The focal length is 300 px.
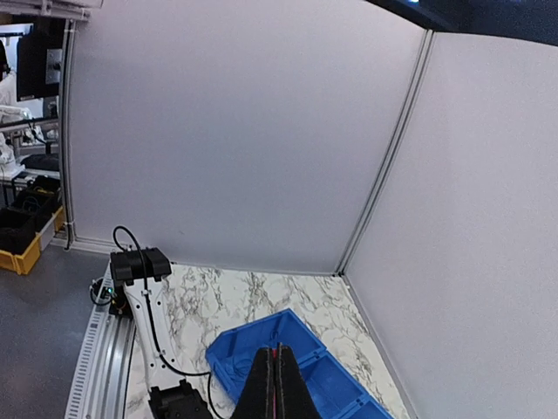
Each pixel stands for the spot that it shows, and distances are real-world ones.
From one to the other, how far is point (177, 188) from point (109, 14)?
1.828 feet

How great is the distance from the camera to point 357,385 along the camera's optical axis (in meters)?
0.574

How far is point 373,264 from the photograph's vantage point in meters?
0.990

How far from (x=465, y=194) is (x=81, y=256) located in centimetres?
114.3

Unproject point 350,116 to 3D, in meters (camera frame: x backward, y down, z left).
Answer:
(-0.890, -0.282, -0.247)

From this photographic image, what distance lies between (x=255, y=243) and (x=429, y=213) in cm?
58.5

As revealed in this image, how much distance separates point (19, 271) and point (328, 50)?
3.689ft

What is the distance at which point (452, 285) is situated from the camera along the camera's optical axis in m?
0.640

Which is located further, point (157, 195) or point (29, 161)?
point (29, 161)

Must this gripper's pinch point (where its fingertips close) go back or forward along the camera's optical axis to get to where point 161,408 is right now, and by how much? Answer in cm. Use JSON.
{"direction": "forward", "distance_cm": 26.2}

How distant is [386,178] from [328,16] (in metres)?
0.566

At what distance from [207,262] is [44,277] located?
571mm

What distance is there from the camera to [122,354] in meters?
0.605

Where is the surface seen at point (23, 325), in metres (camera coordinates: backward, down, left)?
(-0.553, 0.305, 0.643)

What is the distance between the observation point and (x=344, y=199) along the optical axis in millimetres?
1035

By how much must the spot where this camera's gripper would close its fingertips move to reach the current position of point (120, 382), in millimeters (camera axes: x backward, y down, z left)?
(-447, 344, 342)

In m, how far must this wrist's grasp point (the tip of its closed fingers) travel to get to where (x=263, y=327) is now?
0.665

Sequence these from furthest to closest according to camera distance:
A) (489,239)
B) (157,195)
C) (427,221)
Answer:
(157,195) > (427,221) > (489,239)

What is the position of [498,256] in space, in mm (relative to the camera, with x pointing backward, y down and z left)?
(-524, 107, -496)

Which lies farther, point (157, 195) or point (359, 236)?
point (359, 236)

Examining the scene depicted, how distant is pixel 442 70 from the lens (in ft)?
2.436

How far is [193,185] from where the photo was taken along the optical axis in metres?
0.904

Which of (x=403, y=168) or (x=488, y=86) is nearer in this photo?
(x=488, y=86)

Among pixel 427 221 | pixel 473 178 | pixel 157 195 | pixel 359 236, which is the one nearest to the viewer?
pixel 473 178

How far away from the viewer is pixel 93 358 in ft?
1.861

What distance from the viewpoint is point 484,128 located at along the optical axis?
0.594 meters

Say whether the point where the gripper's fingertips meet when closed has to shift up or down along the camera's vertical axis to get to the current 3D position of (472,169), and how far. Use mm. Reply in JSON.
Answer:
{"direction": "up", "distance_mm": 144}
